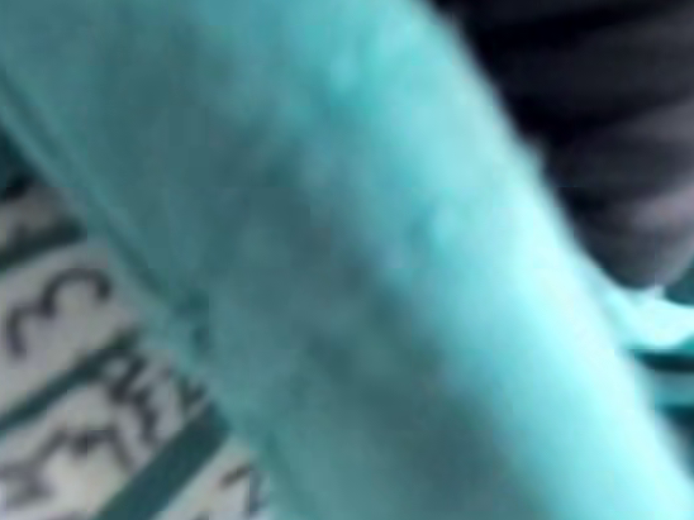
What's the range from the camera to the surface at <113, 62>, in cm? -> Estimated at 4.1 cm.
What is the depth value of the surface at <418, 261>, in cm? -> 3.9 cm.
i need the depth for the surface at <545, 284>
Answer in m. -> Looks like 0.040 m.
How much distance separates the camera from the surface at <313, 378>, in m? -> About 0.045 m.
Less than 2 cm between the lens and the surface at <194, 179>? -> No.
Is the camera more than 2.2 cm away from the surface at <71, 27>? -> Yes.
